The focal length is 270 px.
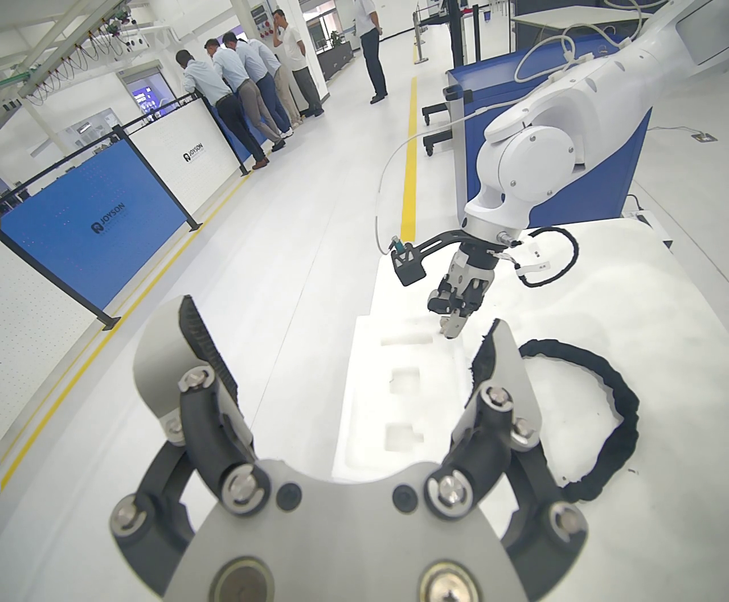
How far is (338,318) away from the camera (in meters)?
1.505

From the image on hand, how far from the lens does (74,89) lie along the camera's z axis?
3925 mm

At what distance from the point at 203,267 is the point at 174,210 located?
107.0 cm

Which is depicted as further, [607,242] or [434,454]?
[607,242]

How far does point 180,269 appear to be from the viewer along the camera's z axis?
257.7 centimetres

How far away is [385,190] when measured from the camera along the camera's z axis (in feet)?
7.500

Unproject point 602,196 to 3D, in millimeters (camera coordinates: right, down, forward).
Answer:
(1060, -455, 1070)

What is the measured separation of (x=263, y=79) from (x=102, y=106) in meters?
2.869

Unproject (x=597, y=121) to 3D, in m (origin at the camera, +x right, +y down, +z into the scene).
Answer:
(0.250, -0.185, 0.250)

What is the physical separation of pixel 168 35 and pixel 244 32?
163.0 cm

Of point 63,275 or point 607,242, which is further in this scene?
point 63,275

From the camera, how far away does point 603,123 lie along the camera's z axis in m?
0.251

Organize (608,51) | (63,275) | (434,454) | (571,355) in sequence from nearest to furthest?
(434,454) → (571,355) → (608,51) → (63,275)

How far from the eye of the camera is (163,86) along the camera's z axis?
4.836 m

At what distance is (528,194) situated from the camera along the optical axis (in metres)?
0.294

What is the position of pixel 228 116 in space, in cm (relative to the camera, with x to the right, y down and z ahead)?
(-155.1, -244.8, 339.9)

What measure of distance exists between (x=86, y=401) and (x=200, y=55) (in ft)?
21.406

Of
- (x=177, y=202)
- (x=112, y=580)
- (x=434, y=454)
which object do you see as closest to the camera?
(x=434, y=454)

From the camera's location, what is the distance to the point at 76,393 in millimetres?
1823

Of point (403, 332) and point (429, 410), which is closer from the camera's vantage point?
point (429, 410)

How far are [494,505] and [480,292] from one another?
0.907ft

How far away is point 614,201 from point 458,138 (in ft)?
2.347

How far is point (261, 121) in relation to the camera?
405.0 centimetres
